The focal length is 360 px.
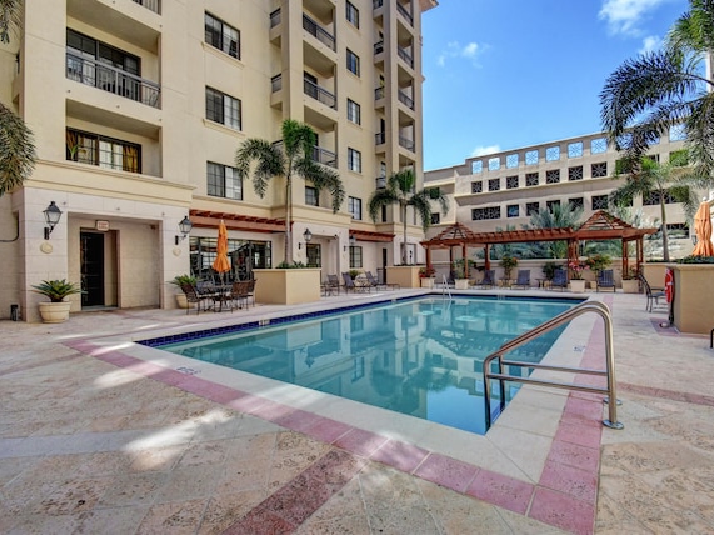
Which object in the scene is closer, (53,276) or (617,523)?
(617,523)

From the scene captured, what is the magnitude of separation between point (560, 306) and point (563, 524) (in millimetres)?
13230

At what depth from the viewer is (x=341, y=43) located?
21.1 metres

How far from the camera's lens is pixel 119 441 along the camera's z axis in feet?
10.7

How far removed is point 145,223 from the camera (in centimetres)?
1349

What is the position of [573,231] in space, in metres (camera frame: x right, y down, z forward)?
(10.66, -1.77, 17.14)

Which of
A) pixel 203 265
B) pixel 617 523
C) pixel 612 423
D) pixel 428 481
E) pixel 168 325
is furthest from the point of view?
pixel 203 265

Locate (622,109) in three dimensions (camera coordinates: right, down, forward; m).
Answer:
(7.08, -4.23, 9.23)

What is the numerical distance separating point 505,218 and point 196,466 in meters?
33.1

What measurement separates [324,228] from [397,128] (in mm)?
10354

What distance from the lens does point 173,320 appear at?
10.0 m

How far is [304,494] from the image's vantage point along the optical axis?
2.39 meters

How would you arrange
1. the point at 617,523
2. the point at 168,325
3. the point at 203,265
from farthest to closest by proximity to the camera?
1. the point at 203,265
2. the point at 168,325
3. the point at 617,523

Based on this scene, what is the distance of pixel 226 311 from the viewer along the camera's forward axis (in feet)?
38.6

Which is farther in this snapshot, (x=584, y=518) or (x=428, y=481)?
(x=428, y=481)

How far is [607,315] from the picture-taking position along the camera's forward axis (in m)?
3.07

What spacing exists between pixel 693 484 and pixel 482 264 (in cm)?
2258

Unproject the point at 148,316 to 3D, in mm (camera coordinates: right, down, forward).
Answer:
(-6210, 1467, 10973)

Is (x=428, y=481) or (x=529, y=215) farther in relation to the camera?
(x=529, y=215)

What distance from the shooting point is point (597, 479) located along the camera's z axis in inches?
92.8

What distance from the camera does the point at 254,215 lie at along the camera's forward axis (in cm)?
1719

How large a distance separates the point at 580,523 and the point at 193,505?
2340 mm

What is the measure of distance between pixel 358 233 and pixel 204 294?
10.9 meters
